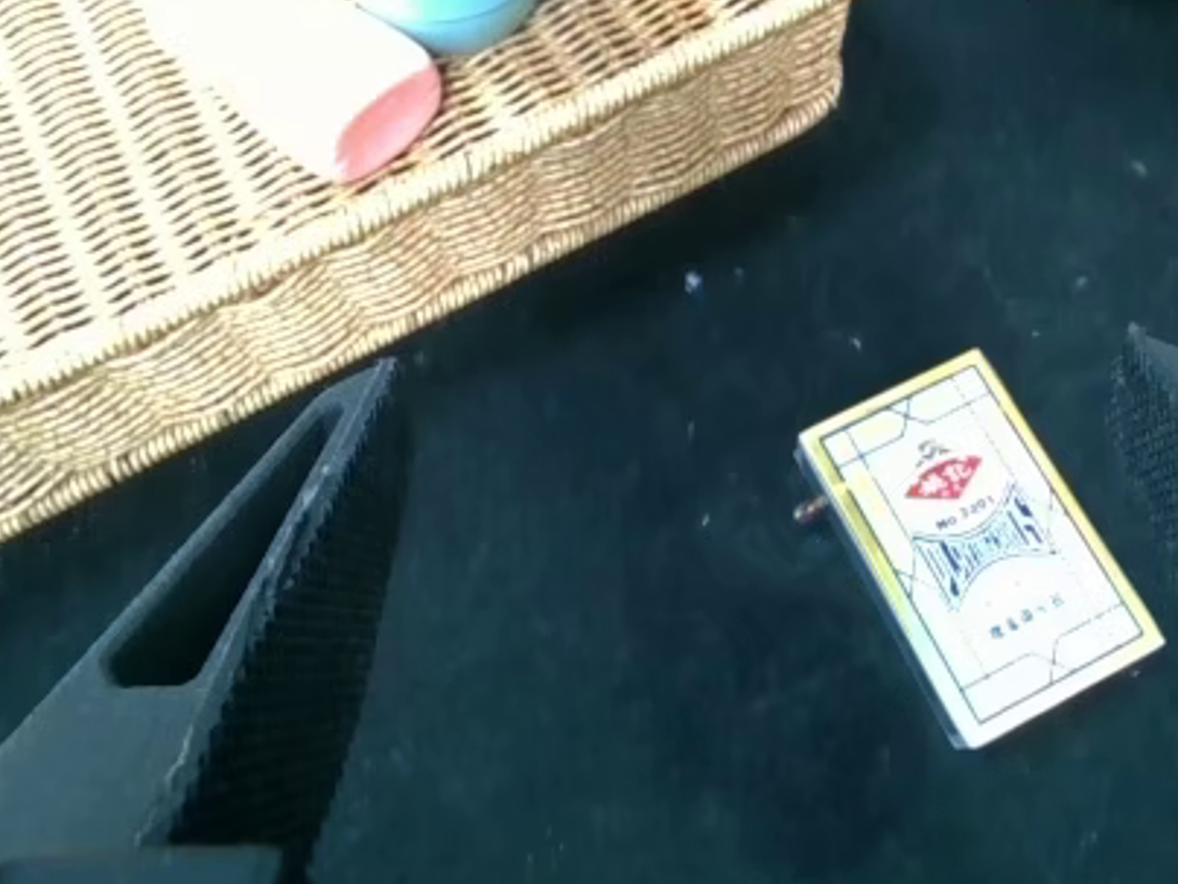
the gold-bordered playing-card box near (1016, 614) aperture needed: 6 cm
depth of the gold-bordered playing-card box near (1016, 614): 26 cm
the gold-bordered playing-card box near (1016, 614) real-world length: 10 cm
